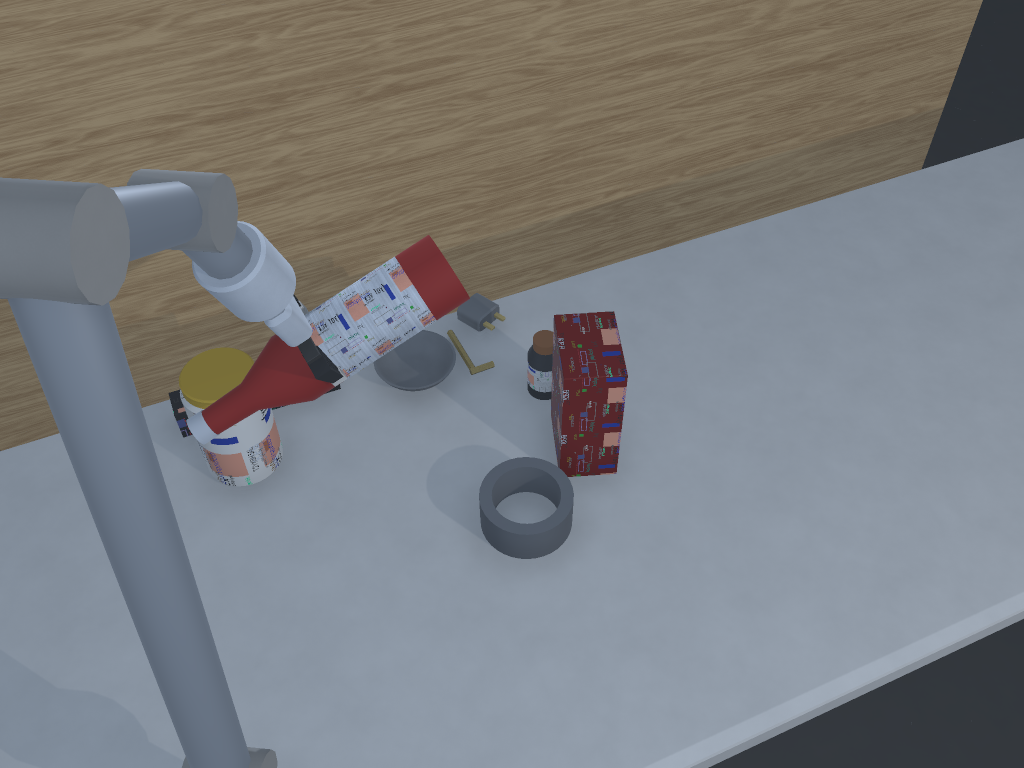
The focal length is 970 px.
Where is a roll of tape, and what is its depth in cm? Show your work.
Location: (533, 482)
Edge pixels: (526, 457), (526, 558)
Span in pixels = 558 - 457 = 101 px
True span ≈ 11.3 cm
Distance = focal length · true span / span in pixels = 970 · 11.3 / 101 = 108.5 cm
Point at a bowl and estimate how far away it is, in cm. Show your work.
Location: (417, 362)
Edge pixels: (389, 383), (450, 344)
Span in pixels = √((450 - 389)² + (383 - 344)²) = 72 px
True span ≈ 9.4 cm
Distance = focal length · true span / span in pixels = 970 · 9.4 / 72 = 126.6 cm
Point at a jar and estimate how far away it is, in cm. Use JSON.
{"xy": [242, 442], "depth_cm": 107.6}
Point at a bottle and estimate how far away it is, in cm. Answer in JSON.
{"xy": [540, 365], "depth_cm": 117.6}
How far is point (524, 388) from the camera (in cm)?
123.4
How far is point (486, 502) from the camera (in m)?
1.059
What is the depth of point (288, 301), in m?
0.829
